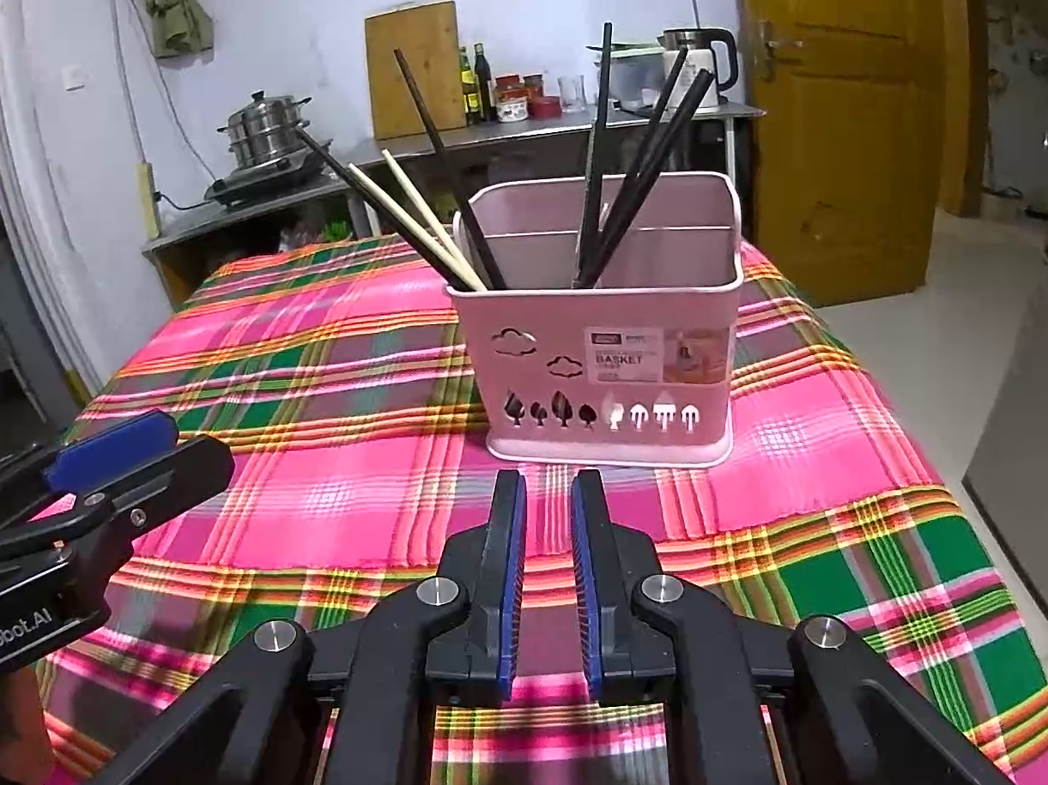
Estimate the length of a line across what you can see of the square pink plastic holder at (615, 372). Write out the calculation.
Actual size: about 13.6 cm
Edge pixels: (460, 319), (736, 319)
Size in the image = 736 - 460 = 276 px
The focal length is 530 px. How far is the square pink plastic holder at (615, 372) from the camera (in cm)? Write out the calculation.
Distance = focal length * actual size / size in the image = 530 * 13.6 / 276 = 26.1 cm
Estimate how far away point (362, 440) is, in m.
0.343
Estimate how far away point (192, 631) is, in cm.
21.6
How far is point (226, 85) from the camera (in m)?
1.448
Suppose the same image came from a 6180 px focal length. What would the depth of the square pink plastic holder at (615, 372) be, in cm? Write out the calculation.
Distance = focal length * actual size / size in the image = 6180 * 13.6 / 276 = 304.5 cm
